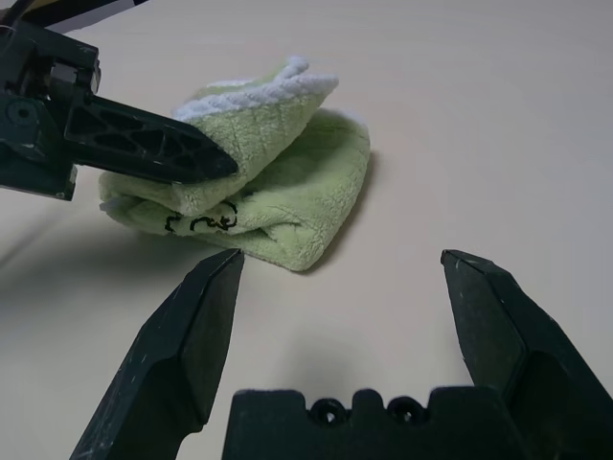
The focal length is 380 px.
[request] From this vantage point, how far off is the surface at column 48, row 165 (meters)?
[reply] about 0.153 meters
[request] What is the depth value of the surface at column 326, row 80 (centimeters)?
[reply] about 20.8 centimeters
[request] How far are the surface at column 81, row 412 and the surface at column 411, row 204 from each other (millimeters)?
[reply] about 209 millimeters
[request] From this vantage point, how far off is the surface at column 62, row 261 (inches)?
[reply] about 9.4 inches
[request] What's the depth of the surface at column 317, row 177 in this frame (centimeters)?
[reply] about 23.0 centimeters
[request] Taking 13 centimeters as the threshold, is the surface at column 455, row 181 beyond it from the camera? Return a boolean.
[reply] true
